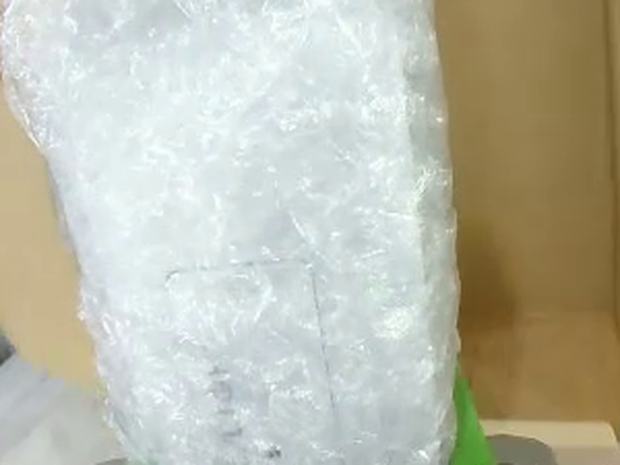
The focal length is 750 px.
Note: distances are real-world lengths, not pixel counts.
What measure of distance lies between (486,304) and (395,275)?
25.0 cm

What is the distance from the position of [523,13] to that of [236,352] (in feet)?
0.73

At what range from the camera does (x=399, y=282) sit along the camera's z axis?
0.320 ft

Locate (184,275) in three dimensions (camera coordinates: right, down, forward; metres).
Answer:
(-0.016, 0.006, 0.097)

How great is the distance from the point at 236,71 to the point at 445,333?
1.84 inches

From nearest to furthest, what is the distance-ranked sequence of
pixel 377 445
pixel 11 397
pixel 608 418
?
pixel 377 445 → pixel 608 418 → pixel 11 397

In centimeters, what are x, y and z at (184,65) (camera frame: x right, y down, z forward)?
(-1.5, -1.9, 8.5)

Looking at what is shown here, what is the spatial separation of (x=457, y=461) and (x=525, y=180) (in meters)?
0.21

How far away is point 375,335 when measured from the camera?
100 mm

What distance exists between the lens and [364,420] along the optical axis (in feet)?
0.34

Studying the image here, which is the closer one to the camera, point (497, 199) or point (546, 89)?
point (546, 89)

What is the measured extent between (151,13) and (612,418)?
8.59 inches

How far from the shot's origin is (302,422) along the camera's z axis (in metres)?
0.10

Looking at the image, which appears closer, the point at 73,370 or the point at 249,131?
the point at 249,131

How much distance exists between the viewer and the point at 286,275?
97mm

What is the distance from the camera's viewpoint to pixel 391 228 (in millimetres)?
95

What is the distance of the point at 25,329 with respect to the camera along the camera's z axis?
0.34m

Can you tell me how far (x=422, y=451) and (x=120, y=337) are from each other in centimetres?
4.7

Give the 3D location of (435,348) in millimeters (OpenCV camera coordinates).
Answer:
(17, 16, 103)

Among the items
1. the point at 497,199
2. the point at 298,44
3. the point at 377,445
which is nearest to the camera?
the point at 298,44

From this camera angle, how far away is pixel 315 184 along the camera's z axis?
0.09m

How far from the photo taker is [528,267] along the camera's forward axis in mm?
322

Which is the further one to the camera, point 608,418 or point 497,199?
point 497,199
